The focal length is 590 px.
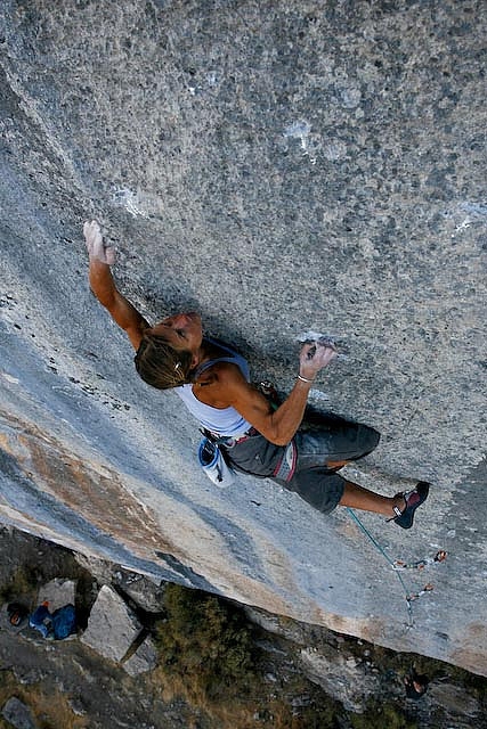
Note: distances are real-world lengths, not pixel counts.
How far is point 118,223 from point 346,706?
4781 mm

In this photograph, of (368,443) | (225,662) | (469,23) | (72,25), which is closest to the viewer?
(469,23)

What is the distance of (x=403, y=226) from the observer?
4.12 feet

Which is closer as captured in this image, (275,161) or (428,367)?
(275,161)

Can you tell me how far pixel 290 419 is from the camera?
1.65 meters

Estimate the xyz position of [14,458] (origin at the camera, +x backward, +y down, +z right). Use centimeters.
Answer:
(-360, 57, -139)

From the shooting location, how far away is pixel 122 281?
1.81 meters

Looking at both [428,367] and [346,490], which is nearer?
[428,367]

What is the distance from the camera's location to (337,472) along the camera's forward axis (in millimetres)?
2213

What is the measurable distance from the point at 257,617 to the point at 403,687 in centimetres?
131

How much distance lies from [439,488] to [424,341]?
0.80 metres

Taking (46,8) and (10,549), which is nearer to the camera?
(46,8)

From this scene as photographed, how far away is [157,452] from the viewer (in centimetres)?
282

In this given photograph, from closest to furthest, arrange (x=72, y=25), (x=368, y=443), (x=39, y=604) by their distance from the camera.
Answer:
(x=72, y=25) → (x=368, y=443) → (x=39, y=604)

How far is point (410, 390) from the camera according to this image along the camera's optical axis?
171 centimetres

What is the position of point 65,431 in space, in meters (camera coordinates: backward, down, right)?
(-3.03, 0.34, -0.91)

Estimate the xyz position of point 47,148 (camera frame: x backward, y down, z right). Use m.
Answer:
(-1.52, -0.55, -0.50)

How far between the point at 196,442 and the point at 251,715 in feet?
12.8

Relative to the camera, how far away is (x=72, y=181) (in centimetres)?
156

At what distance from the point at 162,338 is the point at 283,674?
4.66 metres

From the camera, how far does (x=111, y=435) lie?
9.39 ft

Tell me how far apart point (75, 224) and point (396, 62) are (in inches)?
39.6

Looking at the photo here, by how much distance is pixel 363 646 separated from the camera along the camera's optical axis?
15.5 ft
